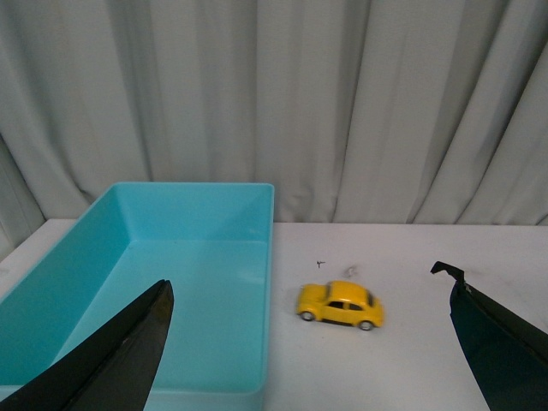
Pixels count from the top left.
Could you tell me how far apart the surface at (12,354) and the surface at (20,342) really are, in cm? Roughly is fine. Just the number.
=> 1
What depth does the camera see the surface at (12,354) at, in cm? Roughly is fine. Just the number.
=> 32
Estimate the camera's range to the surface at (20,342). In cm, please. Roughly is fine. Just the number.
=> 33
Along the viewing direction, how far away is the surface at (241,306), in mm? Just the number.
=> 433
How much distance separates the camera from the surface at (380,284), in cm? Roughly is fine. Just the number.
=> 48
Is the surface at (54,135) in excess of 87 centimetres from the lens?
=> No.
